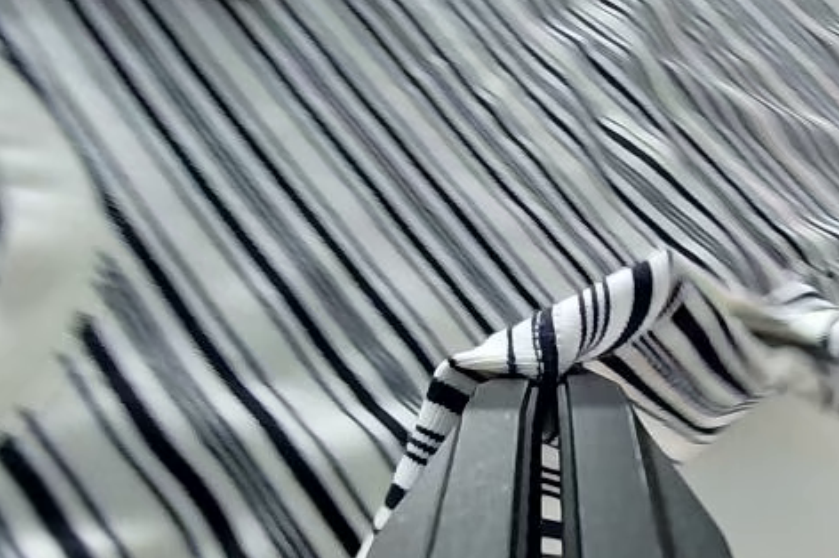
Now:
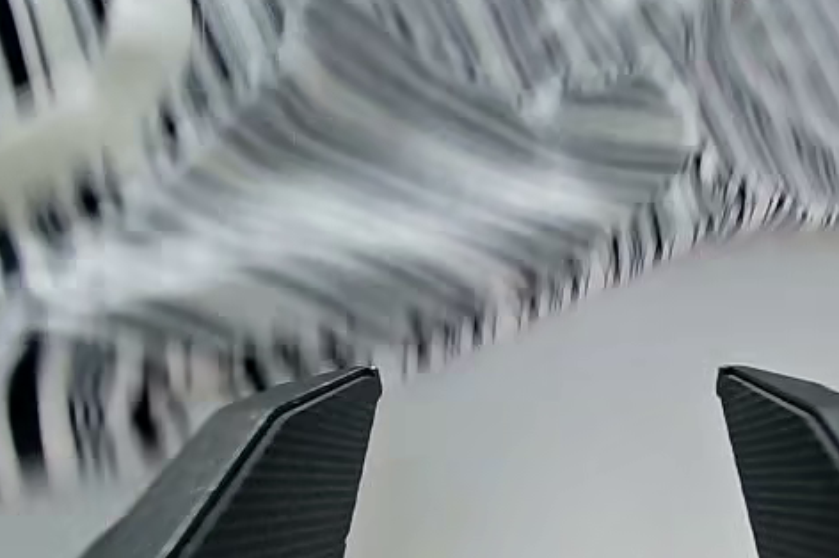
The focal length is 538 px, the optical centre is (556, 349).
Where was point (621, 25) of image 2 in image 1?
[569, 74]
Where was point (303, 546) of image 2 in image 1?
on the gripper
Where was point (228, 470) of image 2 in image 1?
on the gripper
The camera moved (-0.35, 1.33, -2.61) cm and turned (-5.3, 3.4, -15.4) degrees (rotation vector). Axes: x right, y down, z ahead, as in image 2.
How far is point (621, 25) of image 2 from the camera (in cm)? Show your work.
Same point in image 1: (569, 74)
Lens distortion: small
With the camera's turn undone = (569, 74) rotated by (5.3, -3.4, 15.4) degrees = (620, 20)
Parallax in y = 20 - 25 = -5 px, too small to triangulate
Depth ≈ 21.6 cm
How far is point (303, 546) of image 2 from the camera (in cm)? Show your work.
Same point in image 1: it moves with the camera, so can't triangulate
Depth ≈ 7.4 cm
